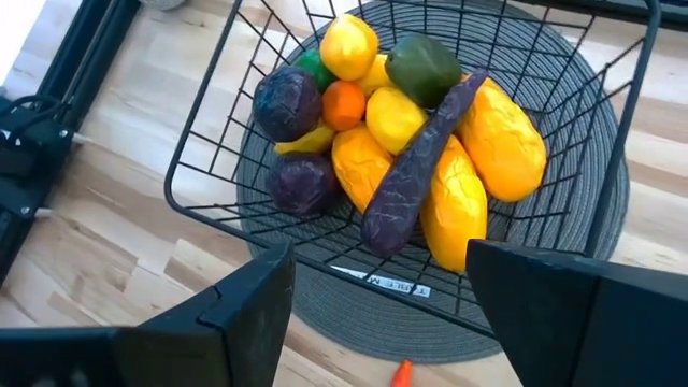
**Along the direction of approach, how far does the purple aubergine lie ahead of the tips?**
The purple aubergine is 149 millimetres ahead.

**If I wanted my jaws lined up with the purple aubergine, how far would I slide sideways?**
Around 37 millimetres right.

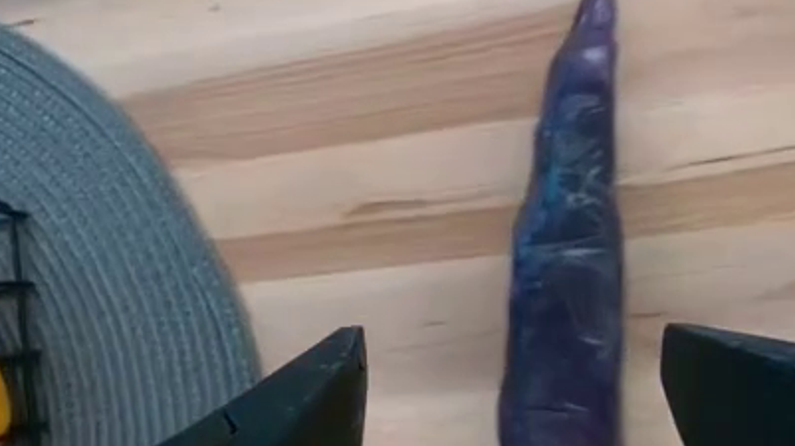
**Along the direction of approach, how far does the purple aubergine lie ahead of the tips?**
The purple aubergine is 69 millimetres ahead.

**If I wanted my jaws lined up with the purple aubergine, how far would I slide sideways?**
Around 21 millimetres right.

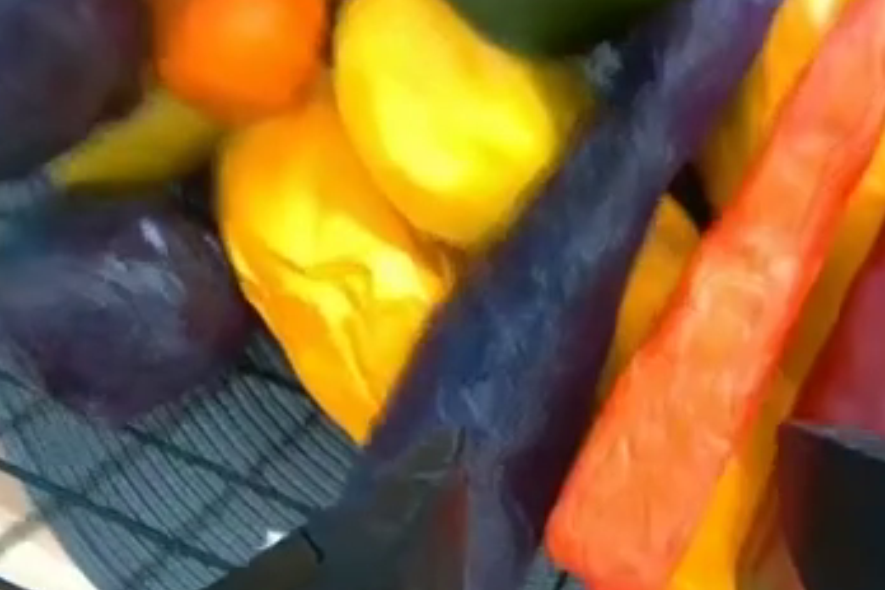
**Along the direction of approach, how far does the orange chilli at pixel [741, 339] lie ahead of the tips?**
The orange chilli at pixel [741, 339] is 45 millimetres ahead.

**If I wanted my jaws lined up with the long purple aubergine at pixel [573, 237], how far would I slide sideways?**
Around 6 millimetres left.

